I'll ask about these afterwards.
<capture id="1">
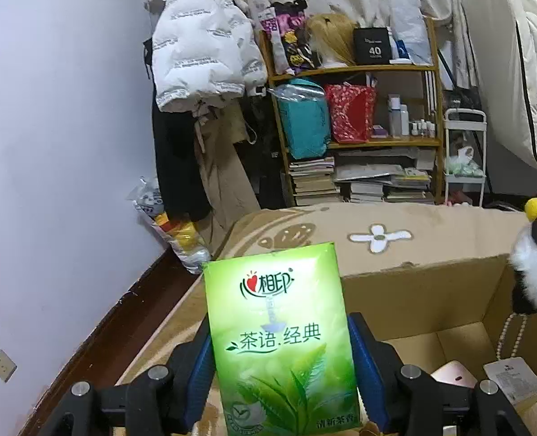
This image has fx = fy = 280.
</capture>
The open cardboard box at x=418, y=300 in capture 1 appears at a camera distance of 23.8 cm.
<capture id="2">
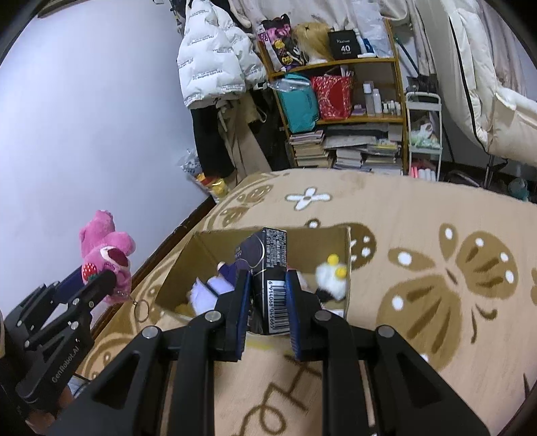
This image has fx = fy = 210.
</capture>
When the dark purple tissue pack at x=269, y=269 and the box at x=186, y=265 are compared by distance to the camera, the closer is the dark purple tissue pack.
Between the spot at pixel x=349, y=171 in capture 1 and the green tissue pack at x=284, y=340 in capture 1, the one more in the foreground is the green tissue pack at x=284, y=340 in capture 1.
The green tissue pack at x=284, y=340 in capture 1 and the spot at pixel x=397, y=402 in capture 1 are 4.4 cm apart.
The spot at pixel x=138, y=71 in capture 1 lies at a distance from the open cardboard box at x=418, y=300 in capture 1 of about 137.5 cm.
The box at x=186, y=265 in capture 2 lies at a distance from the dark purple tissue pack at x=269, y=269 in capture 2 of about 23.9 cm.
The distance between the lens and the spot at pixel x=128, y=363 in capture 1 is 87.0 cm.
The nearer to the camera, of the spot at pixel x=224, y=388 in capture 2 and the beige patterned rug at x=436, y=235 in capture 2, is the spot at pixel x=224, y=388 in capture 2.
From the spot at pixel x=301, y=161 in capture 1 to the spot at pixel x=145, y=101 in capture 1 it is 78.2 cm.
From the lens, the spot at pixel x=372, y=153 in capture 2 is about 102.4 cm away.
